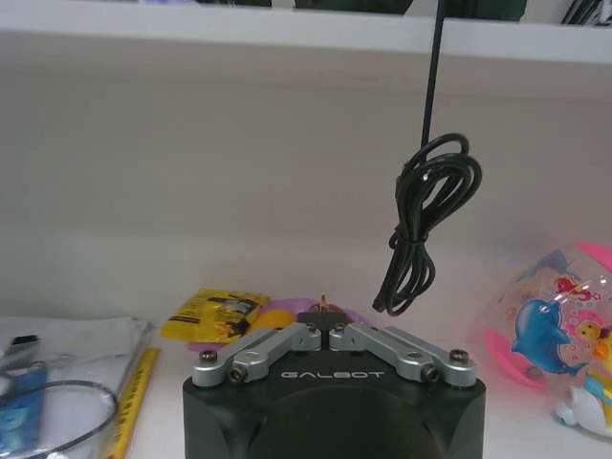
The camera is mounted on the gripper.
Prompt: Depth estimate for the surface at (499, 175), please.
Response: about 461 millimeters

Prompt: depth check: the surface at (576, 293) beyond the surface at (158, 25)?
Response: yes

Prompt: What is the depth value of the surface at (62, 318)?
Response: about 513 millimeters

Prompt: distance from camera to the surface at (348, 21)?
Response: about 198 millimeters

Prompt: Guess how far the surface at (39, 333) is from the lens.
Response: about 449 millimeters

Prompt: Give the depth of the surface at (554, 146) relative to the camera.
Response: about 451 millimeters

